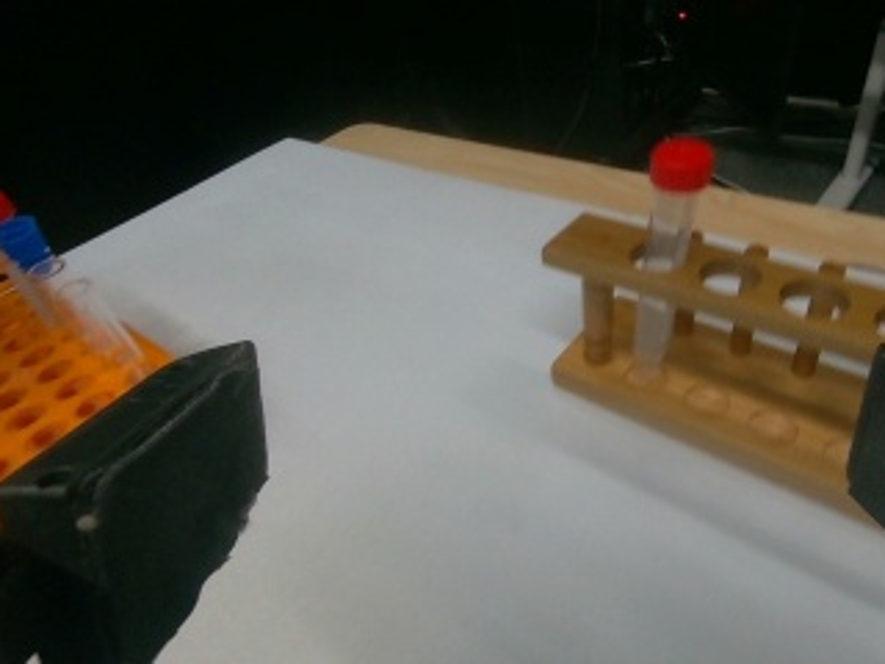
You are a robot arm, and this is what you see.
Query: Suppose someone pokes the blue cap seen at (20, 239) so it slides left in the picture; does it go away from the centre or toward the centre of the frame?
[A] away from the centre
[B] toward the centre
Result: A
Query: For someone standing in front of the camera and facing it, is the blue cap seen at (20, 239) to their left or right?
[A] left
[B] right
Result: B
